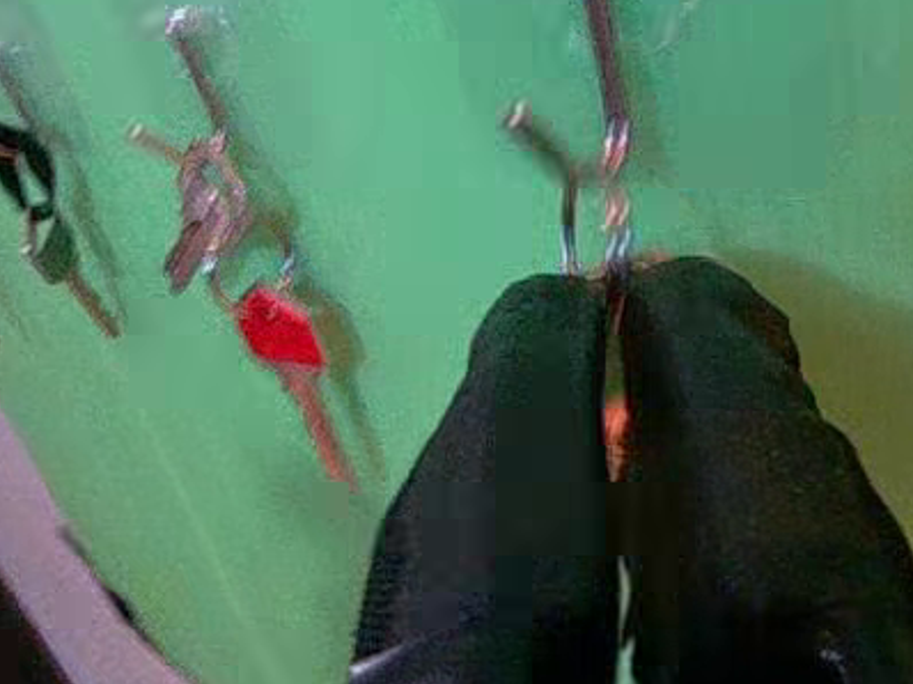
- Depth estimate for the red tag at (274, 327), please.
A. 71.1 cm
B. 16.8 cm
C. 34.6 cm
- B
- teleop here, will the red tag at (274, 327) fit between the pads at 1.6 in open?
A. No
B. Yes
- B
